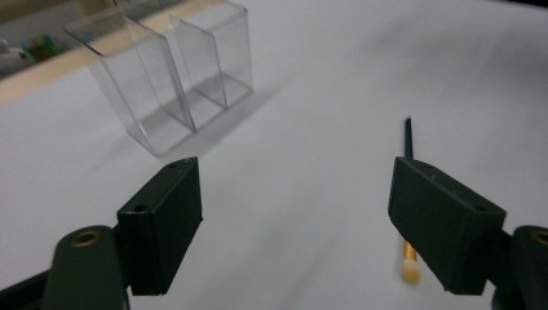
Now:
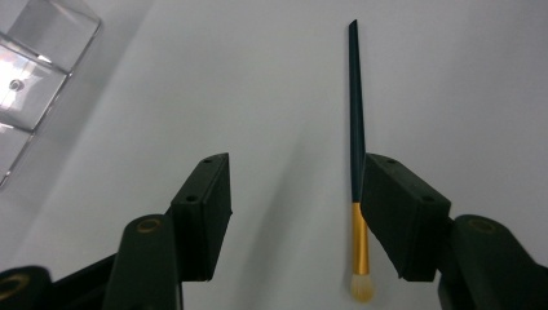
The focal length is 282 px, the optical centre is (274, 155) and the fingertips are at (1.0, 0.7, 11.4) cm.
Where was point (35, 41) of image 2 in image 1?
[209, 90]
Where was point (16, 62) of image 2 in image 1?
[195, 96]
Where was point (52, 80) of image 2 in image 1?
[213, 108]
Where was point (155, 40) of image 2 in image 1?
[283, 105]
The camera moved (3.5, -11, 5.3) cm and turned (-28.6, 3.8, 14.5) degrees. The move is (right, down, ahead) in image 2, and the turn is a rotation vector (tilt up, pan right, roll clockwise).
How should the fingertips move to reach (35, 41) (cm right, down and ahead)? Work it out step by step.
Same point in image 1: (209, 90)
Lens distortion: small
With the camera's turn undone = (209, 90) rotated by (28.6, -3.8, -14.5) degrees = (127, -67)
Shift in y = -67 - 41 = -108 px
Pixels from centre = -67 - 155 = -222 px
Depth = (focal length * move down - pixels from centre * move ahead) / shift = (282 * (-11) - (-222) * 5.3) / (-108) = (-3102 - (-1176.6)) / (-108) = -1925.4 / (-108) = 17.8 cm
Right of the camera ≈ -15.2 cm
Down from the camera ≈ -7.3 cm
From the fingertips = (right, down, depth) - fingertips = (-15.2, -7.3, 17.8) - (1.0, 0.7, 11.4) = (-16.2, -8.0, 6.4) cm
Between the fingers? no
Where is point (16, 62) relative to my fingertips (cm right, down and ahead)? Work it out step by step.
Same point in image 1: (195, 96)
Lens distortion: small
With the camera's turn undone = (195, 96) rotated by (28.6, -3.8, -14.5) degrees = (113, -52)
Shift in y = -52 - 62 = -114 px
Pixels from centre = -52 - 155 = -207 px
Depth = (focal length * move down - pixels from centre * move ahead) / shift = (282 * (-11) - (-207) * 5.3) / (-114) = (-3102 - (-1097.1)) / (-114) = -2004.9 / (-114) = 17.6 cm
Right of the camera ≈ -16.3 cm
Down from the camera ≈ -5.8 cm
From the fingertips = (right, down, depth) - fingertips = (-16.3, -5.8, 17.6) - (1.0, 0.7, 11.4) = (-17.3, -6.5, 6.2) cm
Between the fingers? no
